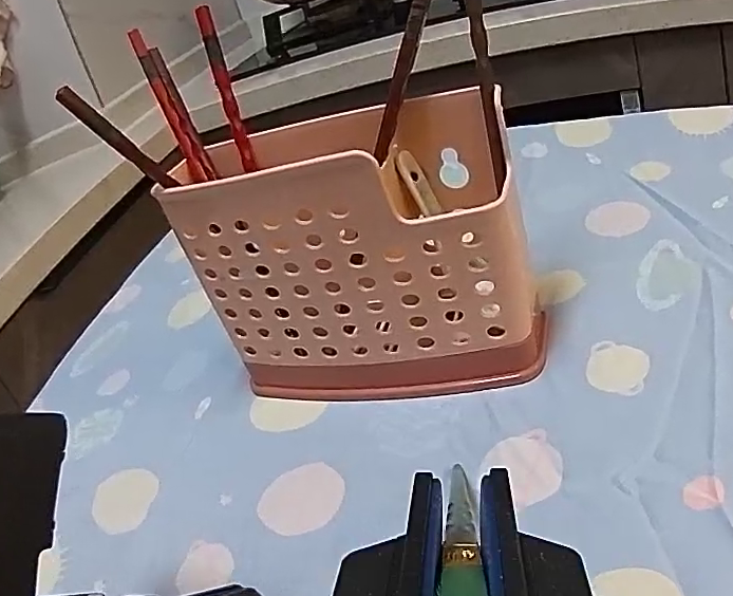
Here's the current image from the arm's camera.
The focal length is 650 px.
What's the 3D distance the spot at x=137, y=161 to the spot at x=309, y=54? Roughly is fine.

29 in

Which sits in front relative to the camera, the spot at x=270, y=117 or the spot at x=52, y=457?

the spot at x=52, y=457

i need the depth for the spot at x=309, y=54
Roughly is fine.

39 in

What distance separates the spot at x=69, y=368 from the camera? Roughly is fine.

21 in

I'd like the distance from the camera to the spot at x=29, y=248. Roughly is fine.

27 in

Need the camera-distance difference: the spot at x=35, y=15 minus the spot at x=137, y=161. Roughly is fine.

24 in

